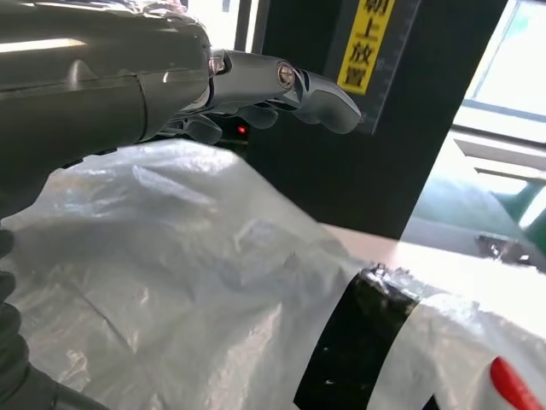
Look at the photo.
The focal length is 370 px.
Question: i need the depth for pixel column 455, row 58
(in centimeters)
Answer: 25.4

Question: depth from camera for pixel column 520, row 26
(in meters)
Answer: 2.635

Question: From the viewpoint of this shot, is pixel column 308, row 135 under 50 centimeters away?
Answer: Yes

